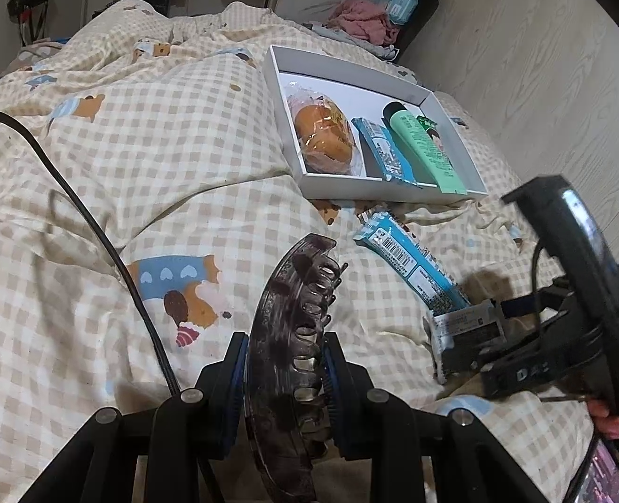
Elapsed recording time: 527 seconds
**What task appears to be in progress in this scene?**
Small items on a bed appear to be in the process of being picked up with grippers, possibly to be sorted into an open box.

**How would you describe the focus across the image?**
The image is reasonably clear overall, although the gripper at the right edge appears somewhat blurred.

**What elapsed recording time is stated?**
527 seconds

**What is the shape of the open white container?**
It is a shallow rectangular box.

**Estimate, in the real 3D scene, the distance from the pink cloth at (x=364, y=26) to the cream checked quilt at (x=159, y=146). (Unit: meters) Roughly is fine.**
1.35 m

